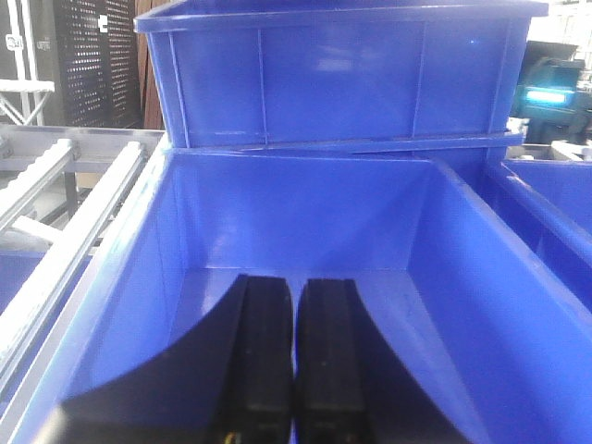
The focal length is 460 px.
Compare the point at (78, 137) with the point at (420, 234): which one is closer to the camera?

the point at (420, 234)

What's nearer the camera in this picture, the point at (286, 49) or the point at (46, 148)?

the point at (286, 49)

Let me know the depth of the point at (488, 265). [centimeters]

42.9 cm

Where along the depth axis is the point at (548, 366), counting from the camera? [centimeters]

34.2 cm

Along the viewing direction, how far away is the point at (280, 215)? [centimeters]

59.6 cm

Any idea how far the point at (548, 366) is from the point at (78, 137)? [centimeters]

96.9 cm

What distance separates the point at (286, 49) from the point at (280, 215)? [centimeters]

20.6 cm

